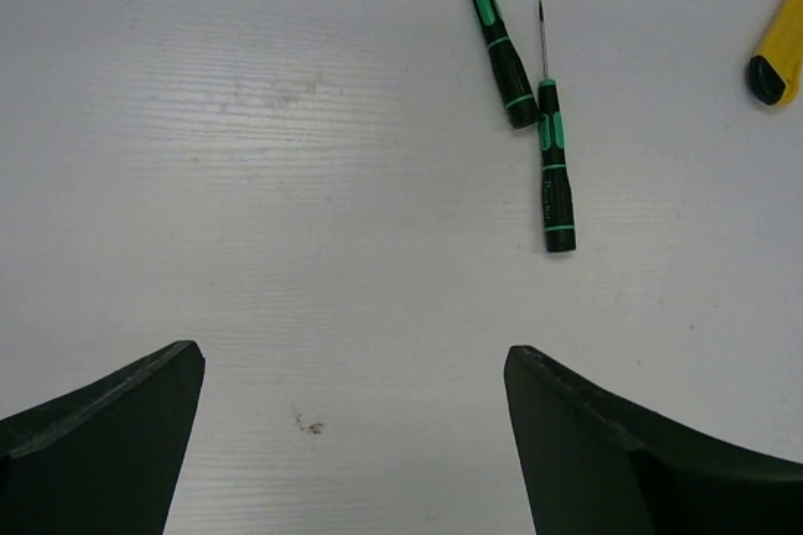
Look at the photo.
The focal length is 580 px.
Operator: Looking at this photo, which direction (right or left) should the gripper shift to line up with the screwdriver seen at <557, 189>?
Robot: right
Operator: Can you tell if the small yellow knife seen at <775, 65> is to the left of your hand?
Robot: no
